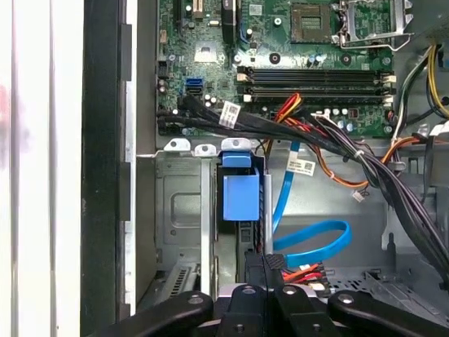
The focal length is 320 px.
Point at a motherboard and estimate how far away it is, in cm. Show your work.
Position in the image: (263, 23)
Endpoints: (158, 37), (389, 41)
Size in pixels = sqrt((389 - 158)^2 + (41 - 37)^2) = 231 px
Actual size ≈ 23.7 cm
Depth = focal length * actual size / size in pixels = 320 * 23.7 / 231 = 32.8 cm
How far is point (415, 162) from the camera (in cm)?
29.5
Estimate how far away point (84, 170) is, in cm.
16.9
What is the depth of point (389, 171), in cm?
26.8
